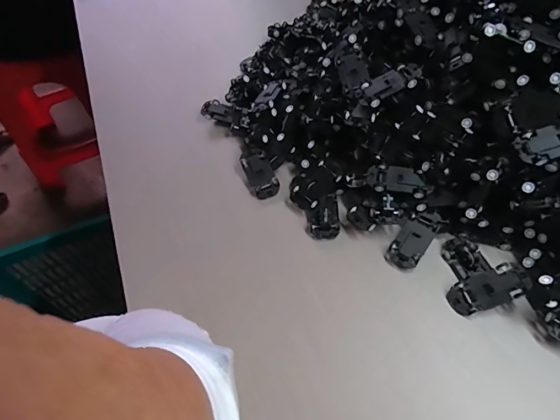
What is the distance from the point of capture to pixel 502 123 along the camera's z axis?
14.10 inches

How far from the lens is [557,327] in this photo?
325 mm

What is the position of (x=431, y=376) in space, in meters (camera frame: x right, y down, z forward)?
(0.125, 0.138, 0.329)

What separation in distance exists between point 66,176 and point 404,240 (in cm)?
137.8

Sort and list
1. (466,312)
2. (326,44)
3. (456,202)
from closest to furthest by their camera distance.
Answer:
(466,312) → (456,202) → (326,44)

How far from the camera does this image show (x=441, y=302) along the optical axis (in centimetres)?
36.0

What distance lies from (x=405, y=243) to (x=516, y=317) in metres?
0.11

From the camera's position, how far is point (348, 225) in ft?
1.36

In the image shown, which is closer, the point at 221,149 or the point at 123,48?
the point at 221,149

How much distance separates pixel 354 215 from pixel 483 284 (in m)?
0.13

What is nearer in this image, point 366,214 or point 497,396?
point 497,396

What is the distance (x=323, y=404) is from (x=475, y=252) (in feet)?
0.65

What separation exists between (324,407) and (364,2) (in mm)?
445

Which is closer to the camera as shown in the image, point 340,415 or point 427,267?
point 340,415

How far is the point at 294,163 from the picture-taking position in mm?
469

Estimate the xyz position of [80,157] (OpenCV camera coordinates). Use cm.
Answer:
(-70.6, -18.4, 140.8)

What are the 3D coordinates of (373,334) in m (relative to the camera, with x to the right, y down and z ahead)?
(0.083, 0.110, 0.352)

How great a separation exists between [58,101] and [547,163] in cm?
163.6

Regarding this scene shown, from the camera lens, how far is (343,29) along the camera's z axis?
0.49 m

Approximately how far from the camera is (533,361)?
0.33 meters

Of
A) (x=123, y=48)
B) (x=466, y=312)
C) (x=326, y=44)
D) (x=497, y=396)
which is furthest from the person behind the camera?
(x=123, y=48)

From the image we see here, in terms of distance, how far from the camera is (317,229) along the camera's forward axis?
409 millimetres

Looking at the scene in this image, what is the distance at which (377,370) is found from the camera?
1.103 feet
